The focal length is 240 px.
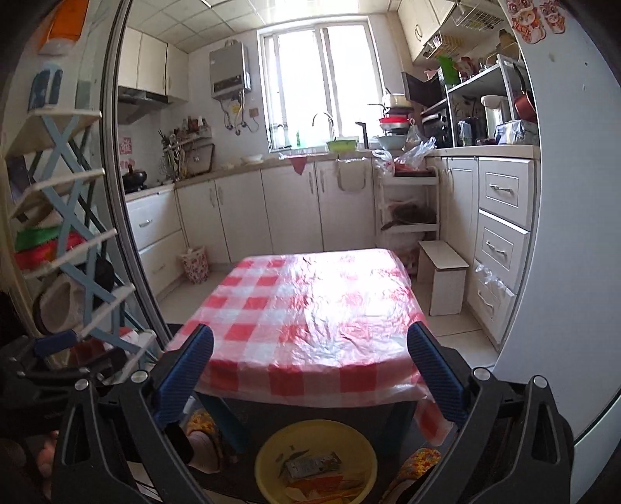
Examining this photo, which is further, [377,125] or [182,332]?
[377,125]

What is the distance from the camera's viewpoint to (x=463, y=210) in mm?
950

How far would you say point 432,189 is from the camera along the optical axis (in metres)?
1.29

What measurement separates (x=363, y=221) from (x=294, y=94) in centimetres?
135.1

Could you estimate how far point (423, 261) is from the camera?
119.4cm

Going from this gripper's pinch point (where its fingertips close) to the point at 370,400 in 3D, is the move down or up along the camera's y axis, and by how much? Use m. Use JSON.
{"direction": "down", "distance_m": 0.170}

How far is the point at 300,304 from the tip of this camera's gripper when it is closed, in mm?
389

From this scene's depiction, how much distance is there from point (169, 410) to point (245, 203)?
1.66 meters

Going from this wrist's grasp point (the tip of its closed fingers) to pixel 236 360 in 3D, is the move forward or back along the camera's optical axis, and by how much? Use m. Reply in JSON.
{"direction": "forward", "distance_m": 0.228}

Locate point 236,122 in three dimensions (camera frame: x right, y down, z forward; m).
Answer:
(-0.664, -1.258, 1.845)

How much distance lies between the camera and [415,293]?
120.3 centimetres

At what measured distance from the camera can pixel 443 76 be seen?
1.03 metres

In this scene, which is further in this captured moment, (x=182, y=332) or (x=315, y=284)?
(x=315, y=284)

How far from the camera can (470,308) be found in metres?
0.94

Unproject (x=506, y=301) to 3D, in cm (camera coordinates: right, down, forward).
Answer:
(69.2, 14.5, 61.6)

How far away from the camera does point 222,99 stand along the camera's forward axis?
5.682ft

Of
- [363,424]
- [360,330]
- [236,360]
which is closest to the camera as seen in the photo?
[236,360]

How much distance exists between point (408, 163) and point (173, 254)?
5.680 feet

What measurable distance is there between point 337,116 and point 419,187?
999 mm

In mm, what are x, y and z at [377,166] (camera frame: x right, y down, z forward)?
(405, -559, 1299)

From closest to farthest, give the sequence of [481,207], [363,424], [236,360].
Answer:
[236,360]
[363,424]
[481,207]

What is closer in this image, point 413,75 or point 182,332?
point 182,332

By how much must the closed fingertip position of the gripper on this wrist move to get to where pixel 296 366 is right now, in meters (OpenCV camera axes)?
(-0.021, 0.126, 0.208)

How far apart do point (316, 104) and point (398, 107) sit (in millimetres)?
731

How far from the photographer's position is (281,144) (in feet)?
6.45

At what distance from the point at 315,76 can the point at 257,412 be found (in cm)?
239.3

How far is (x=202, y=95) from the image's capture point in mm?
1731
